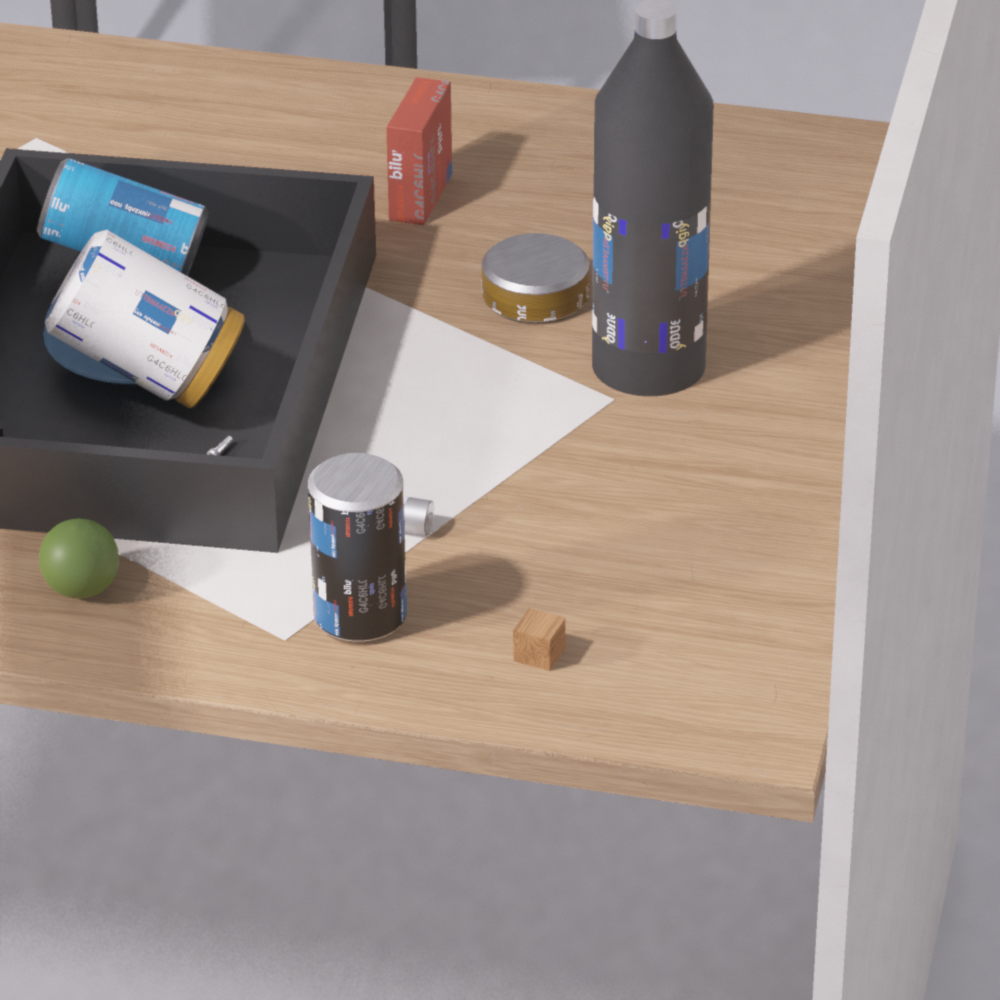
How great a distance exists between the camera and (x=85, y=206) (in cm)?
301.2

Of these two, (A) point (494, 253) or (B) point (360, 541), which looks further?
(A) point (494, 253)

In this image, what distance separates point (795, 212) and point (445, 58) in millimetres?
1849

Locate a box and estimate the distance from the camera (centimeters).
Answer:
(419, 150), 310.6 centimeters

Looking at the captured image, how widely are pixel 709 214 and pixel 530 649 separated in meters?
0.41

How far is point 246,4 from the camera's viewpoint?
16.634 ft

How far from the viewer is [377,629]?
2.70 meters

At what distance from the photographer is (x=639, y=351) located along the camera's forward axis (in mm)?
2927

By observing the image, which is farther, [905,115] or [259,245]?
[259,245]

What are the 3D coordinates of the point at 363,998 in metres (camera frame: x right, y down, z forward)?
(-0.126, 0.459, 3.565)

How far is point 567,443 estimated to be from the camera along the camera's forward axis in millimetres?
2902

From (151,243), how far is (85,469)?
0.30 m

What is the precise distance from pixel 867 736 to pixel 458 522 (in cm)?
38.4

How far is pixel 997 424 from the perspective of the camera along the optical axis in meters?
4.29

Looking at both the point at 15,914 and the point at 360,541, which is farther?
the point at 15,914

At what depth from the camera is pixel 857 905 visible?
2698 mm

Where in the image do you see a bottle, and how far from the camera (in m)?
(651, 214), 2.854 m

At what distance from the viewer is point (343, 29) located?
5015 millimetres

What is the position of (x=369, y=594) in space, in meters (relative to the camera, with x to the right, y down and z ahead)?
(-0.090, 0.065, 2.680)
